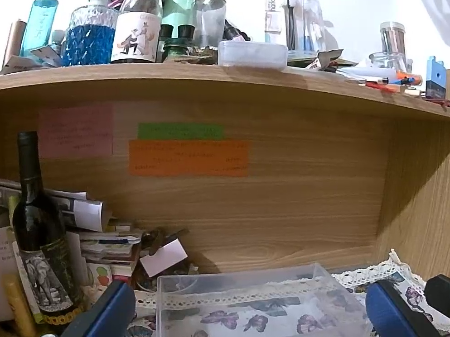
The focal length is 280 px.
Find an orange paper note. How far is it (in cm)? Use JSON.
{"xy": [151, 156], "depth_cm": 44.3}
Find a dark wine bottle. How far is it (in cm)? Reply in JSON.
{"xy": [37, 222], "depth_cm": 25.2}
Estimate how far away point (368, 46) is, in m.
0.50
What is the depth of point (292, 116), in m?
0.49
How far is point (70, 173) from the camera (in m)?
0.41
